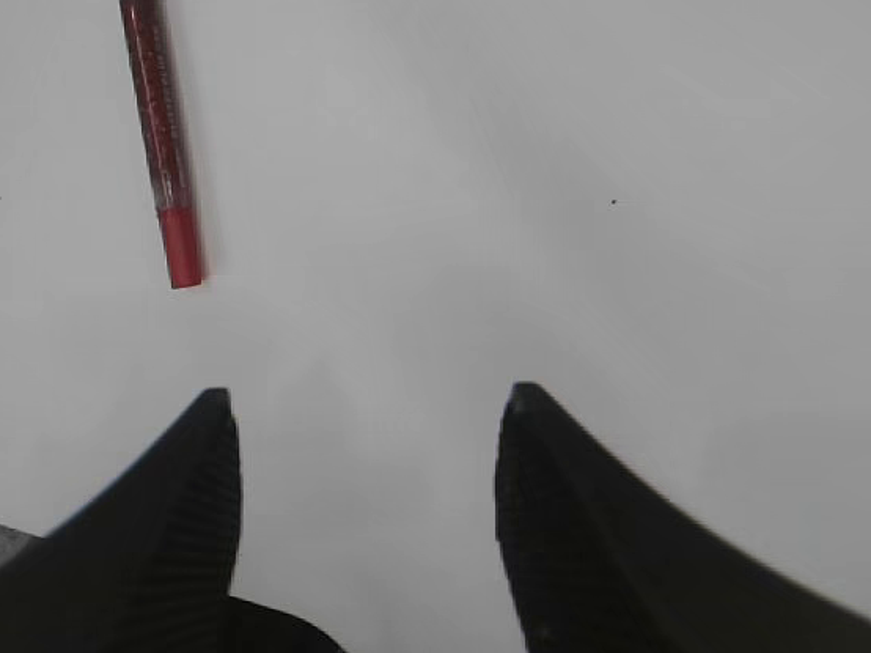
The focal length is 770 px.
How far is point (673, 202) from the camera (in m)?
0.28
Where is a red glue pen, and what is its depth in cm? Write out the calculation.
Position in the image: (162, 126)
Edges: (142, 132), (181, 125)
Apparent size = √((181 - 142)² + (132 - 125)²) = 40 px
Actual size ≈ 1.5 cm
Depth = focal length × actual size / apparent size = 770 × 1.5 / 40 = 28.9 cm
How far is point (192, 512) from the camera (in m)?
0.09
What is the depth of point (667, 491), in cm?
29.3
